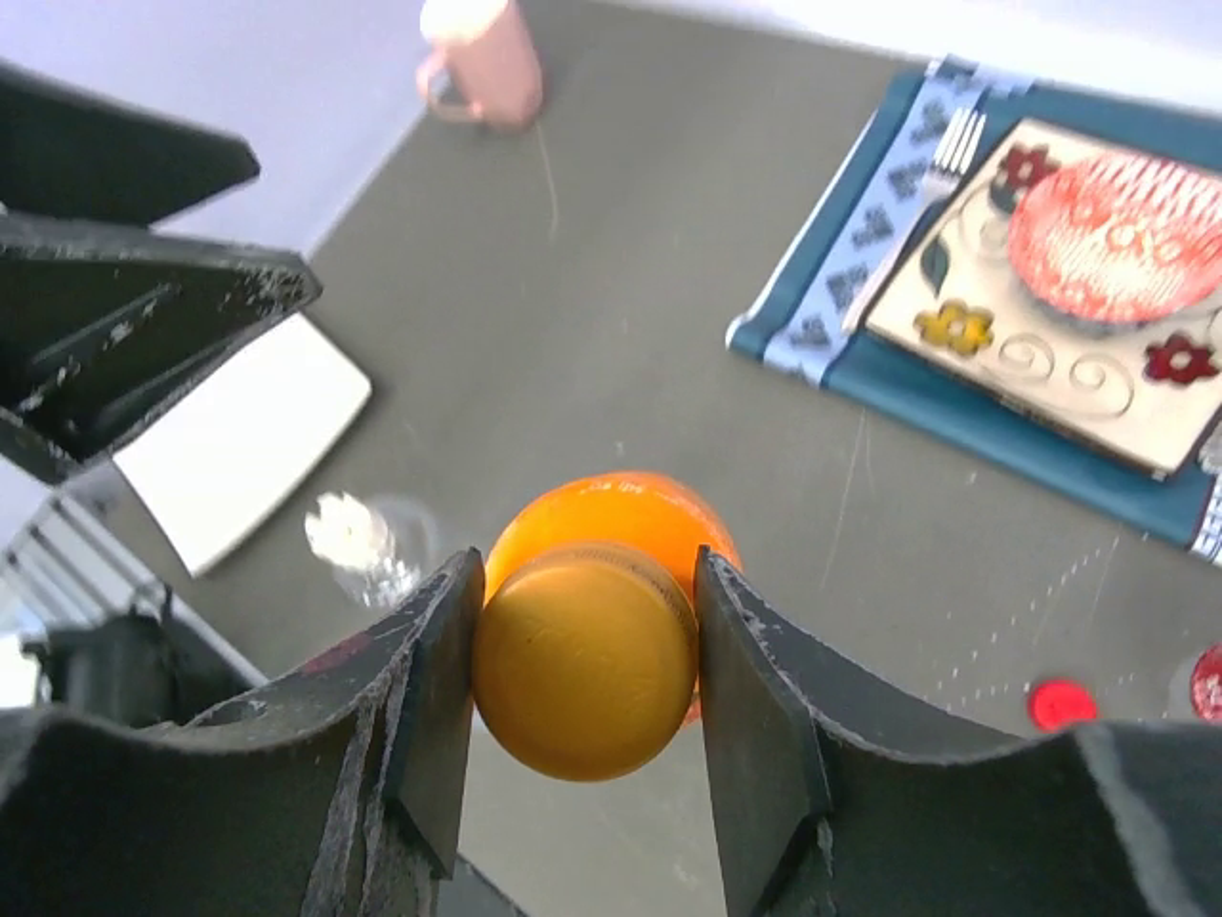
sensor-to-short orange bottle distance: 15.7 cm
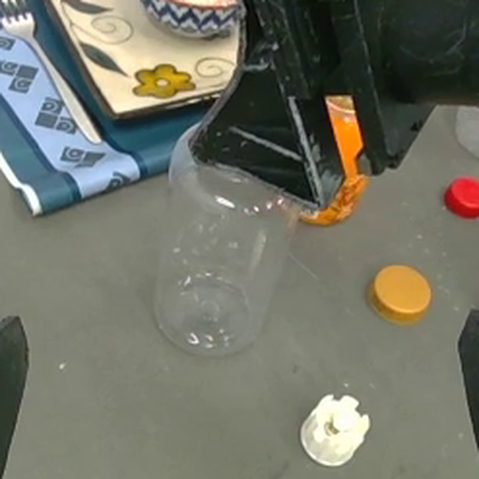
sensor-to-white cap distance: 41.5 cm
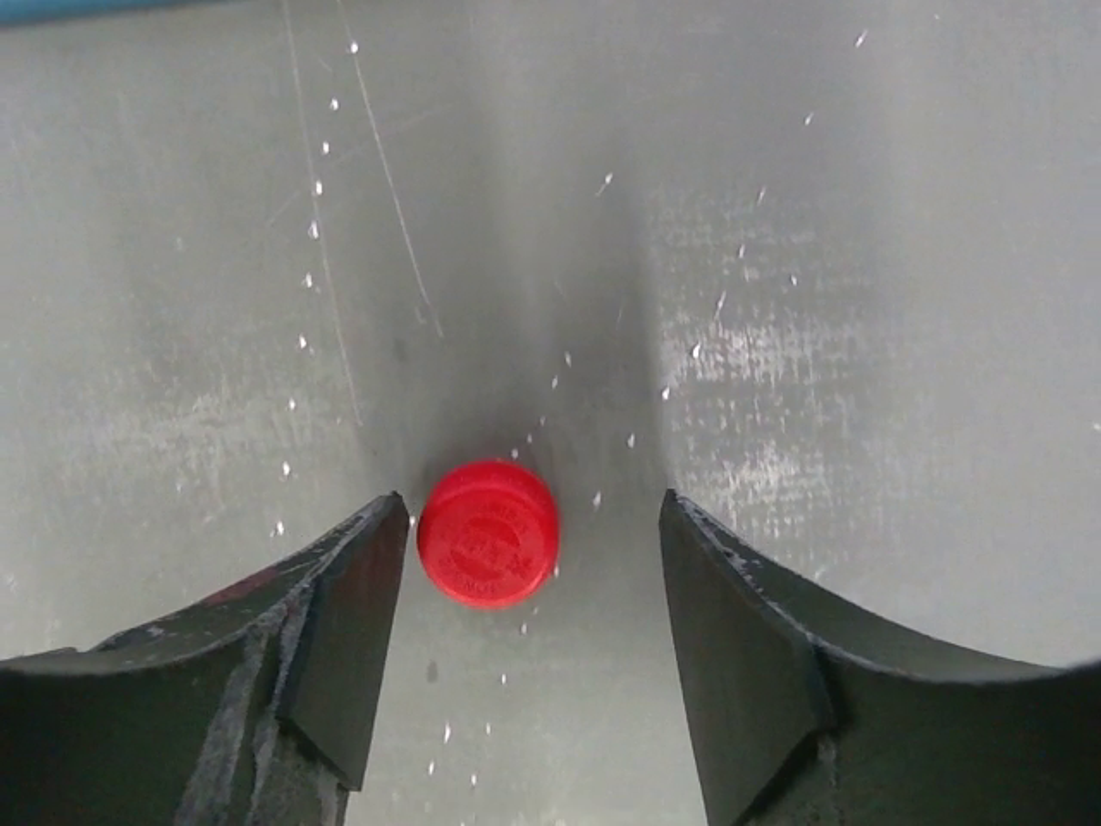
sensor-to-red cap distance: 14.5 cm
